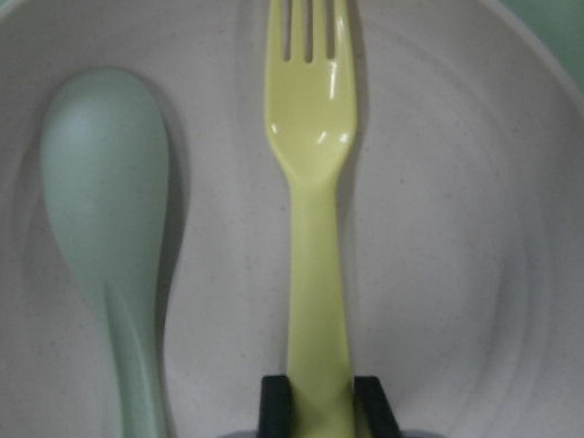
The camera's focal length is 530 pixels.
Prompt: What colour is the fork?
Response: The fork is yellow.

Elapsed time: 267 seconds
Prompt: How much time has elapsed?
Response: 267 seconds

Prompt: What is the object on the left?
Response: A spoon

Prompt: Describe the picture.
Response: A yellow fork and a pale green spoon are on a light grey plate, with the dark tips of a gripper at the bottom edge.

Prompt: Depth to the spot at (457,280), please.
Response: 16.0 cm

